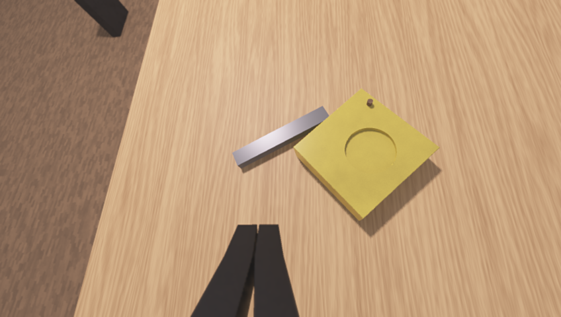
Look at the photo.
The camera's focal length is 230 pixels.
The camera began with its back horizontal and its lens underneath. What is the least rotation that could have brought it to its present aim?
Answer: 22°.
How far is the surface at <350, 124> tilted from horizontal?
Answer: 0°.
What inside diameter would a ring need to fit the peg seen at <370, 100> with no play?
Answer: 6 mm.
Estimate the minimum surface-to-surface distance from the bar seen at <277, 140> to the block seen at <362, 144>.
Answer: 4 mm.
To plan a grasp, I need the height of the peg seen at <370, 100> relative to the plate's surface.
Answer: 6 mm.
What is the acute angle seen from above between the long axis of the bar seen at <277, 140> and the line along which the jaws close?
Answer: 25°.
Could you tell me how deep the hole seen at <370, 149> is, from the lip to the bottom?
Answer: 5 mm.
